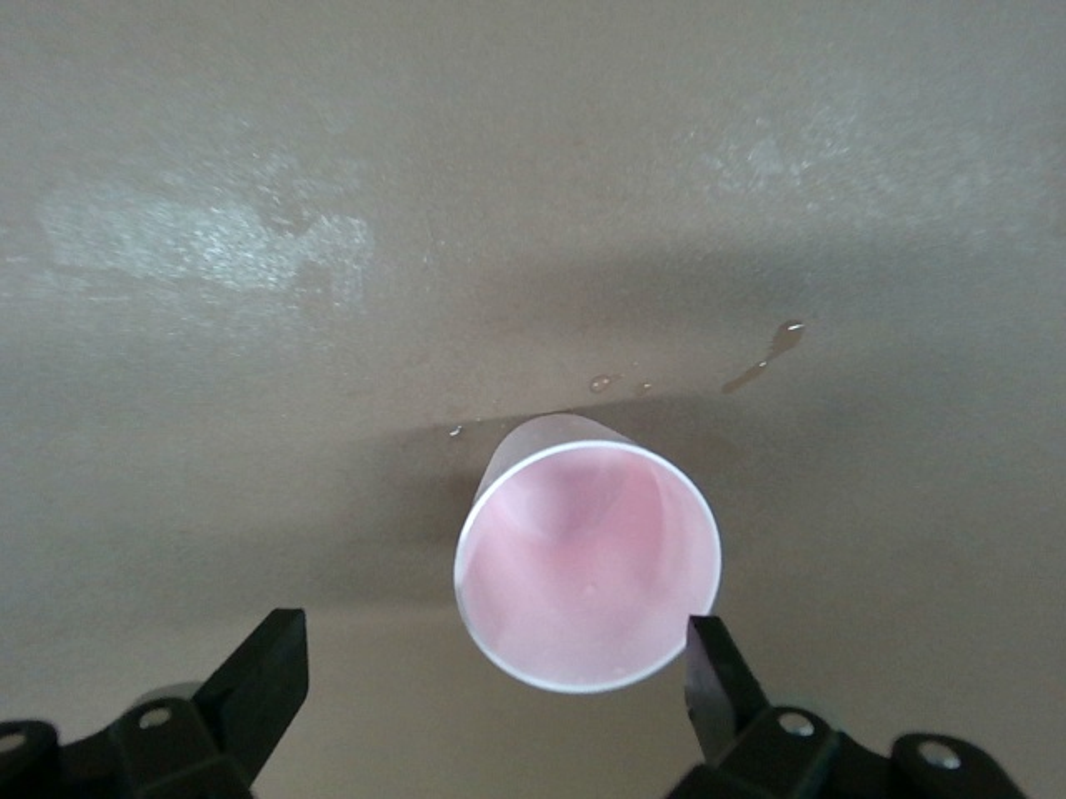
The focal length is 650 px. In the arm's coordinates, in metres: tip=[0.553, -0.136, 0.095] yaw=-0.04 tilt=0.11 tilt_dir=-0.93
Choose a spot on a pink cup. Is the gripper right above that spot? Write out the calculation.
Pink cup: at (620, 600)
Spot straight below the gripper: (496, 562)
Offset right in the picture ≈ 0.042 m
Offset up in the picture ≈ -0.015 m
Picture right, in the arm's axes = (cos(yaw), sin(yaw)) = (cos(-0.04), sin(-0.04)) = (0.999, -0.040)
Picture up, in the arm's axes = (-sin(yaw), cos(yaw)) = (0.040, 0.999)
Move = offset right × picture right + offset up × picture up = 0.042 × (0.999, -0.040) + (-0.015) × (0.040, 0.999) = (0.041, -0.017) m
Goal = tip + move = (0.553, -0.136) + (0.041, -0.017) = (0.594, -0.153) m
Length of the move = √(0.041² + (-0.017)²) = 0.044 m
Lined up (within 0.02 m)? 0.044 ≥ 0.02, so no
